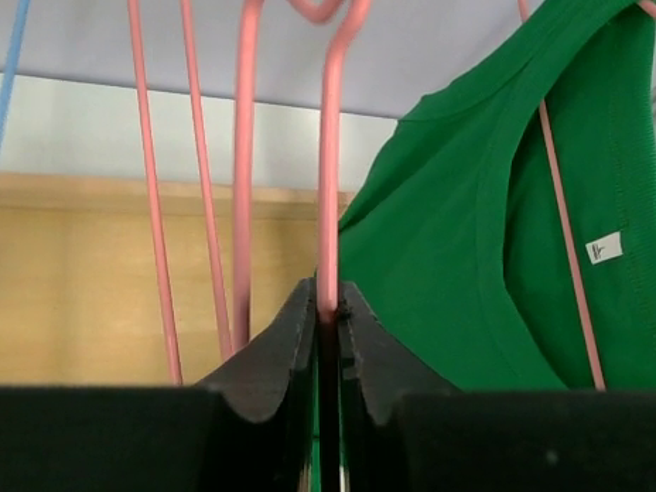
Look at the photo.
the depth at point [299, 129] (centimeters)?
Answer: Approx. 68.9 centimeters.
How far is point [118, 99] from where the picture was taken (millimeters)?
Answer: Approx. 610 millimeters.
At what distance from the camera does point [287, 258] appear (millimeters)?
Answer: Approx. 617 millimeters.
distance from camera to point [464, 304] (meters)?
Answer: Approx. 0.349 meters.
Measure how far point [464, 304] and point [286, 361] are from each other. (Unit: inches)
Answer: Approx. 10.8 inches.
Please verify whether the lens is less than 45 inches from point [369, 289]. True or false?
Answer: True.
